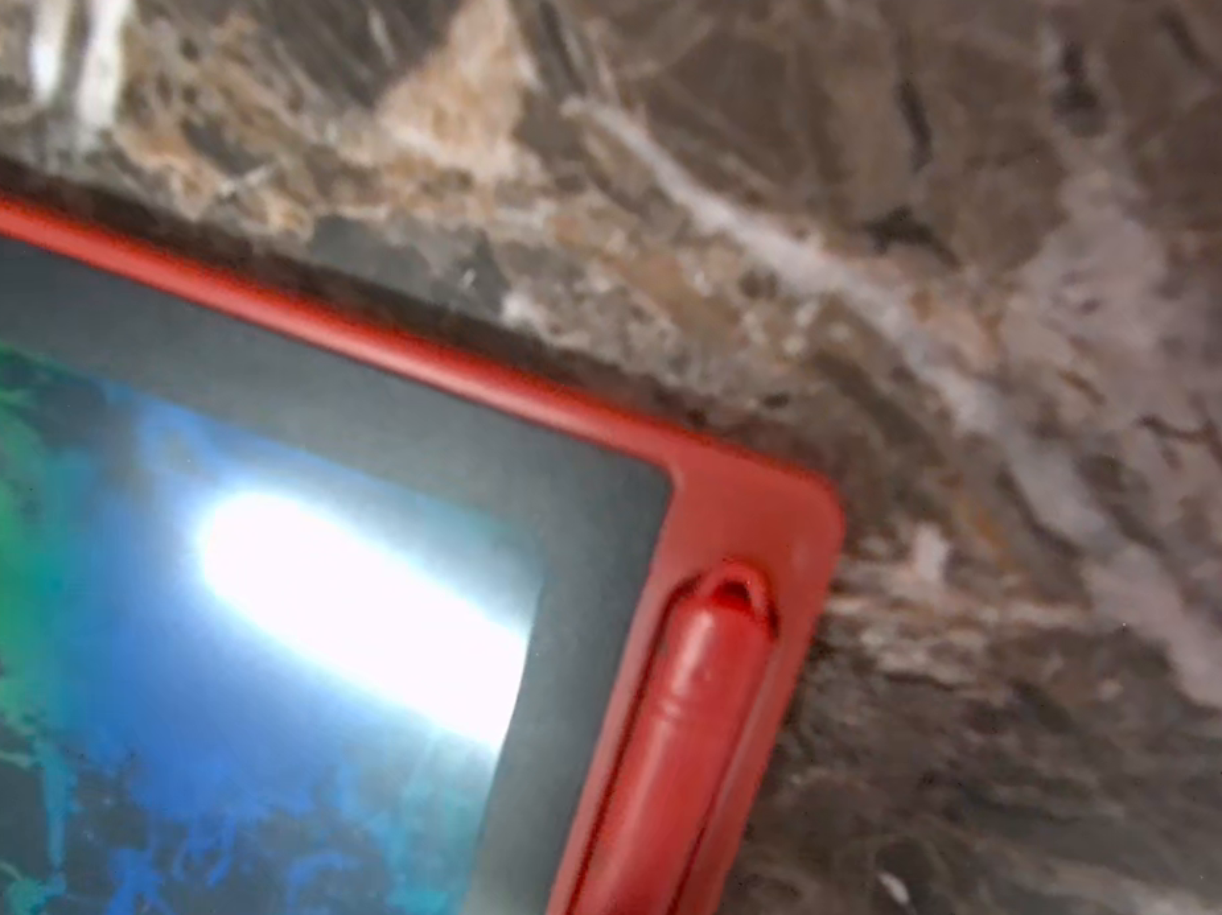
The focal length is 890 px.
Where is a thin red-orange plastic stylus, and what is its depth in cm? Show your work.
Location: (698, 749)
Opposite edges: (617, 761), (723, 796)
Size in pixels = √((723 - 617)² + (796 - 761)²) = 112 px
Actual size ≈ 1.1 cm
Depth = focal length · actual size / size in pixels = 890 · 1.1 / 112 = 8.7 cm
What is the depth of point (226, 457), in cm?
8.6
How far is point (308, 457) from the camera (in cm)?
8.5
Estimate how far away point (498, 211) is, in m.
0.078
